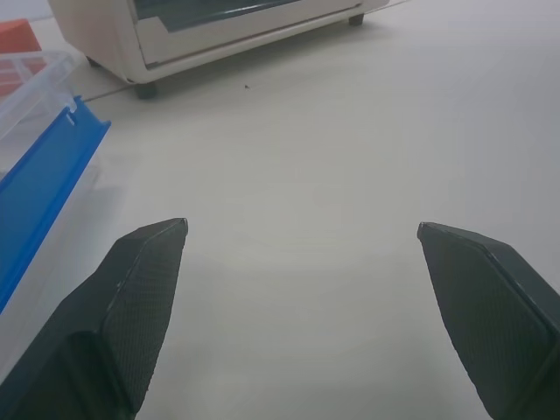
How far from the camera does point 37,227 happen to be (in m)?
0.126

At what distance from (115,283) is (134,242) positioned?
1.4 cm

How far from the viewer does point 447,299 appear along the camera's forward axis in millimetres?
84

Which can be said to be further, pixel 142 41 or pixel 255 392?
pixel 142 41

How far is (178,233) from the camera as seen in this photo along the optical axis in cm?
9.5

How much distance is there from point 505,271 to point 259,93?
0.245 meters

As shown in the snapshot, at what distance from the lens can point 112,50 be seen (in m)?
0.246

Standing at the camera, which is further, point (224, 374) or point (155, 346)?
point (224, 374)

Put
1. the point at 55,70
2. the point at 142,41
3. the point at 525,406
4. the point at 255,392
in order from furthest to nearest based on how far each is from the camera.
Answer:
the point at 142,41
the point at 55,70
the point at 255,392
the point at 525,406

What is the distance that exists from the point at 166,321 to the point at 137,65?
0.217m

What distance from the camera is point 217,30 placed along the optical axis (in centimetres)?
26.2

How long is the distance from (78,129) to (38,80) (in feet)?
0.083

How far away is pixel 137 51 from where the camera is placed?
23.7 cm

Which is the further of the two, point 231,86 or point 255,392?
point 231,86

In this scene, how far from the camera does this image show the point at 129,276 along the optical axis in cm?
6.5

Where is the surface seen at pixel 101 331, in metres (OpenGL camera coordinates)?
(-0.030, -0.020, -0.057)

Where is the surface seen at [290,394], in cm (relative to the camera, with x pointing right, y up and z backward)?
(0.3, -5.6, -10.4)

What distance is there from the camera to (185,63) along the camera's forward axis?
26.3 centimetres

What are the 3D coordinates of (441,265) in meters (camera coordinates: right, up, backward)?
(0.041, -0.014, -0.088)

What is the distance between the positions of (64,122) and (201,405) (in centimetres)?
13.1

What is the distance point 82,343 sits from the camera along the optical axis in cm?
5.6

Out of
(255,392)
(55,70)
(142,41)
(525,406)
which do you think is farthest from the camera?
(142,41)
